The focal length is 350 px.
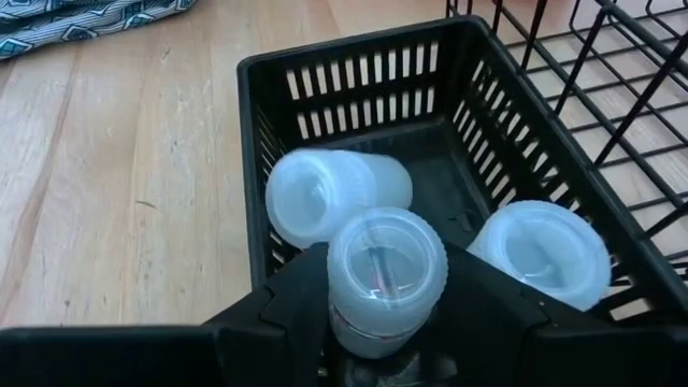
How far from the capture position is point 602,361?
43 mm

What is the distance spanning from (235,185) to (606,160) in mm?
194

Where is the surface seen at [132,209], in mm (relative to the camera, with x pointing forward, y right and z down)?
(182, -110, 6)

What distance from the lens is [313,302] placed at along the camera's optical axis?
7.8 centimetres

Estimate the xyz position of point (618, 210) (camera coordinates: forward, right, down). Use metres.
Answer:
(0.109, 0.085, 0.004)

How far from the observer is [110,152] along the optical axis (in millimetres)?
203

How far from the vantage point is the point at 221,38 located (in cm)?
25.6

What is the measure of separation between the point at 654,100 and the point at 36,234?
0.344 m

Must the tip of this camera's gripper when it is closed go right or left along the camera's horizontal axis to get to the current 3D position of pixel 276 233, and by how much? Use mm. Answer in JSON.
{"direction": "left", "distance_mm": 34}

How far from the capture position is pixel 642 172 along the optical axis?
176mm

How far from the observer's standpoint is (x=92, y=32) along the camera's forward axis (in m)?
0.261

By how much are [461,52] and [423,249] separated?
116 millimetres

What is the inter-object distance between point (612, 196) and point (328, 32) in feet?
0.683

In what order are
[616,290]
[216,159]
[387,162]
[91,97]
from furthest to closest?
1. [91,97]
2. [216,159]
3. [387,162]
4. [616,290]

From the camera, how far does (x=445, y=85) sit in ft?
0.601

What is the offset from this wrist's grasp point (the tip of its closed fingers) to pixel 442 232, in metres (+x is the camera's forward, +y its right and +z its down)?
(0.055, 0.035, -0.002)

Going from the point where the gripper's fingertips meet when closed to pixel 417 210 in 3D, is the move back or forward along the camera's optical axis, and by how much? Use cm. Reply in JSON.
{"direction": "forward", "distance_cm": 6.2}

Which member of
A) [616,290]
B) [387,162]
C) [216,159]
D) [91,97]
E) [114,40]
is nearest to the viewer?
[616,290]

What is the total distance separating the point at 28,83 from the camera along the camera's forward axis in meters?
0.241

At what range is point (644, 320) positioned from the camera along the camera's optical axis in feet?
0.333

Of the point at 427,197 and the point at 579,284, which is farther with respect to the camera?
the point at 427,197

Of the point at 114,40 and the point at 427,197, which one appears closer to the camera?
the point at 427,197

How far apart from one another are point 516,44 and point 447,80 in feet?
0.301

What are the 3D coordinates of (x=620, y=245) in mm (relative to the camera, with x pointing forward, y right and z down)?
(109, 86, 15)

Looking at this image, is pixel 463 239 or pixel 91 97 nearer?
pixel 463 239

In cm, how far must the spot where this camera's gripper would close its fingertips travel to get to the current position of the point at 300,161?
4.3

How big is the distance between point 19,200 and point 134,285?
9.3 centimetres
